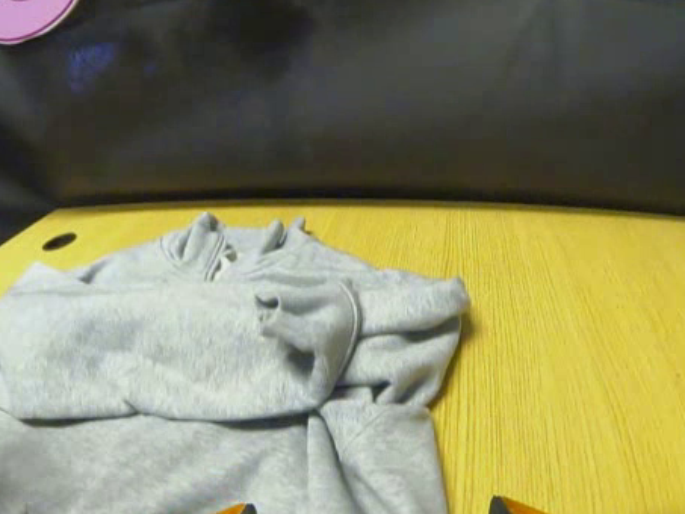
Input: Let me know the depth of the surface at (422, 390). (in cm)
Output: 29.7 centimetres
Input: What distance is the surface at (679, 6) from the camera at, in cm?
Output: 42.4 centimetres
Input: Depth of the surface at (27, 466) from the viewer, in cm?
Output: 24.8 centimetres
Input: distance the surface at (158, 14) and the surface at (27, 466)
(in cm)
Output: 58.5 centimetres
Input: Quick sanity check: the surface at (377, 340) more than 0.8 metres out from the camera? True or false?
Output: false
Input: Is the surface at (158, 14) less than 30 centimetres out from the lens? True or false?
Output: false
